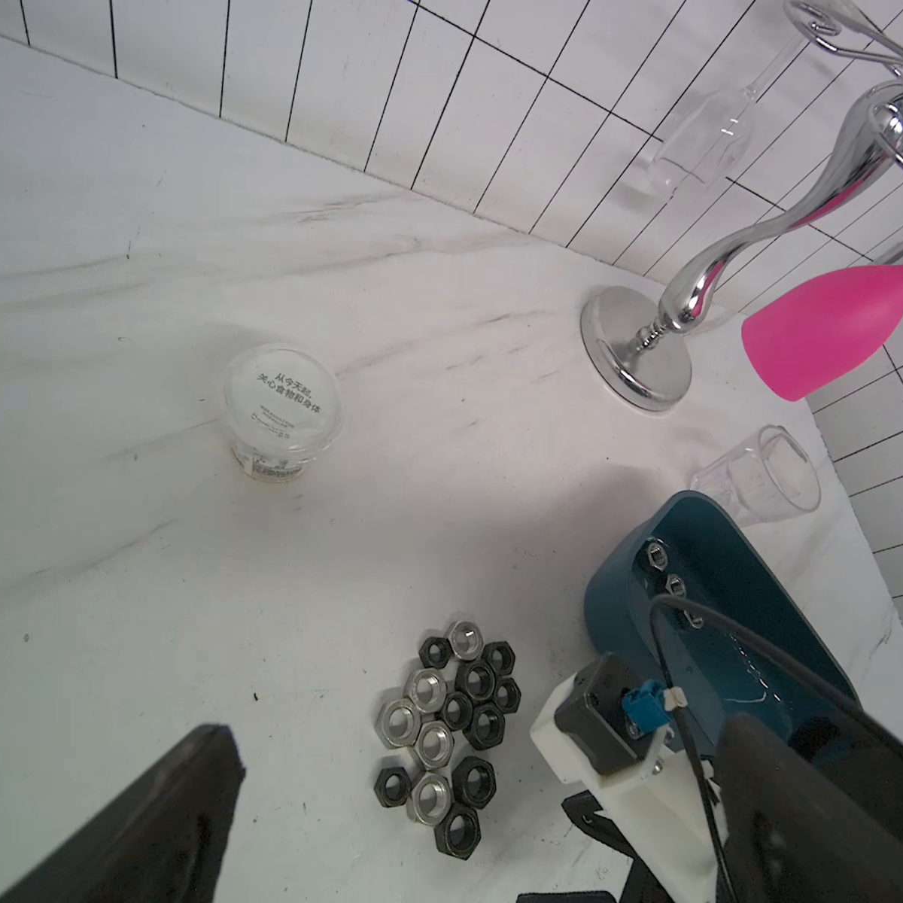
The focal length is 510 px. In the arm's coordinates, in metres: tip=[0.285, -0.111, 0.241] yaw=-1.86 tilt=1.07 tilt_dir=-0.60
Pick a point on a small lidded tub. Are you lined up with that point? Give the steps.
Small lidded tub: at (281, 405)
Going straight down, the gripper lands at: (257, 758)
Gap right in the picture ~ -0.027 m, after correcting for the viewing angle (in raw pixels, the point is right of the landing spot)
Gap up in the picture ~ 0.166 m
Picture right, in the arm's axes = (cos(yaw), sin(yaw)) = (cos(-1.86), sin(-1.86)) = (-0.285, -0.958)
Picture up, in the arm's axes = (-sin(yaw), cos(yaw)) = (0.958, -0.285)
Move = gap right * picture right + gap up * picture up = -0.027 * (-0.285, -0.958) + 0.166 * (0.958, -0.285) = (0.167, -0.021) m
Goal = tip + move = (0.285, -0.111) + (0.167, -0.021) = (0.452, -0.132) m
Length of the move = sqrt(0.167**2 + (-0.021)**2) = 0.168 m
Lined up (within 0.02 m)? 0.168 >= 0.02, so no
